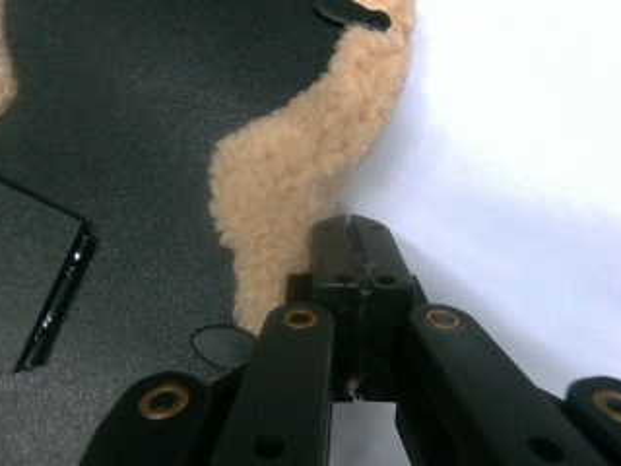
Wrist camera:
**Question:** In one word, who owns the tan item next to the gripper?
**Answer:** Unknown

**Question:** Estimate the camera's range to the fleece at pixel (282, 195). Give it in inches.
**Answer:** 4.2

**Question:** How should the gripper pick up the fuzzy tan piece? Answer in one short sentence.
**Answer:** Pinch it gently between the jaws and lift slowly so the soft material isn't pulled or torn.

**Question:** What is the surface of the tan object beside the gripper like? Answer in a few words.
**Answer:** Fluffy, with small woolly curls

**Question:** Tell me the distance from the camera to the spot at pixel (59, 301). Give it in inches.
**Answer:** 3.8

